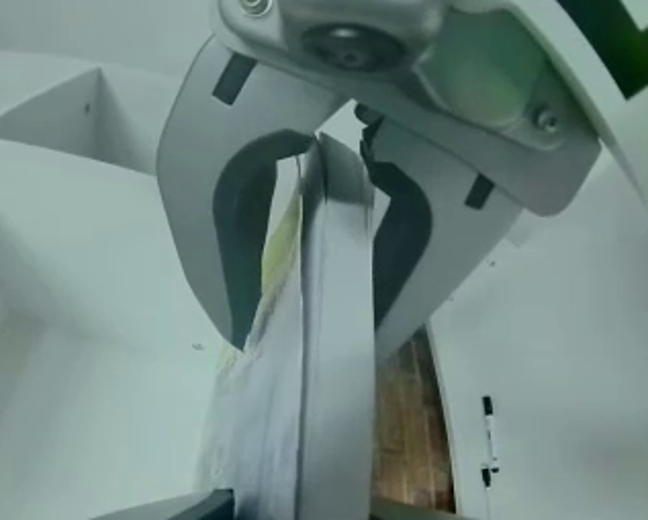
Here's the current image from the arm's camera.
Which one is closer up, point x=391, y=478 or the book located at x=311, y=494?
The book located at x=311, y=494.
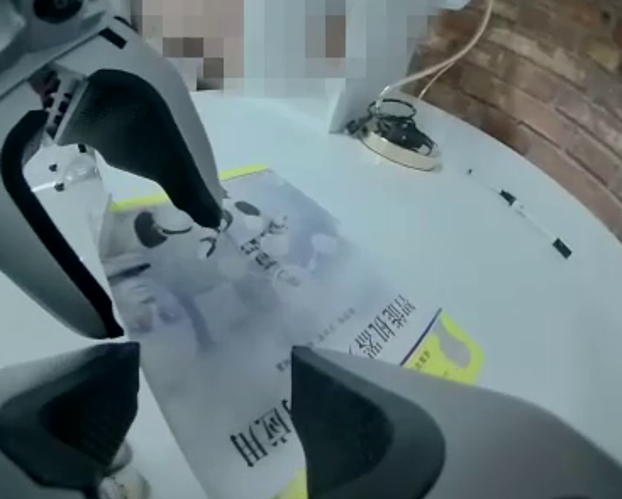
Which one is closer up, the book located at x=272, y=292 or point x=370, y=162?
The book located at x=272, y=292.
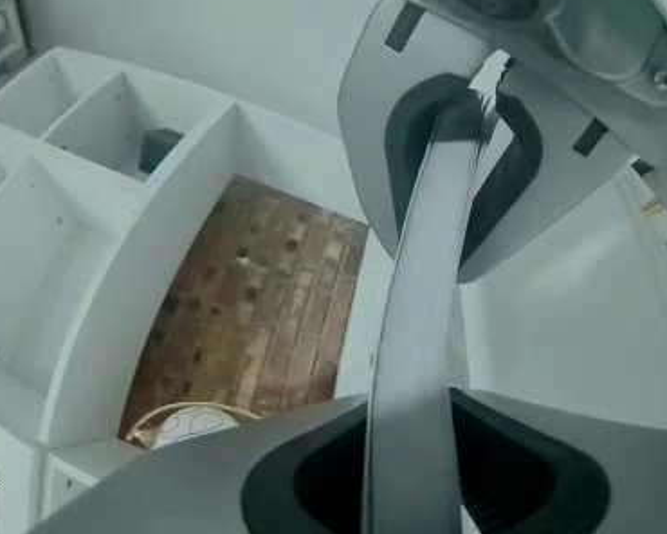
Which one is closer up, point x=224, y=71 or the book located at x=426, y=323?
The book located at x=426, y=323.
